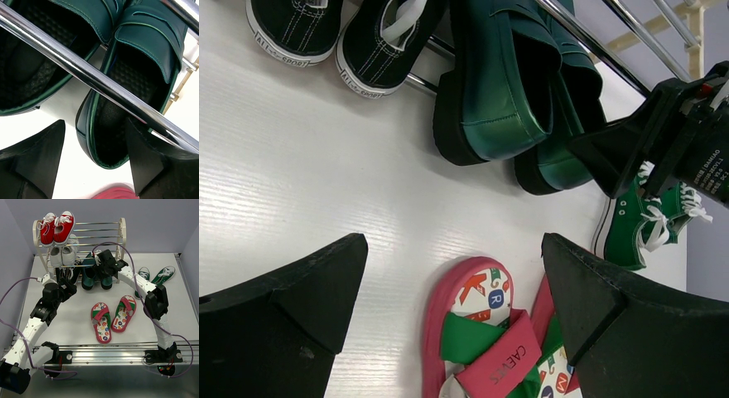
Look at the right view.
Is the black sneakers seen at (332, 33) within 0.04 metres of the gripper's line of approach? No.
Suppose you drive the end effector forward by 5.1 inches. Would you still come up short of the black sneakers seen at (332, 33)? Yes.
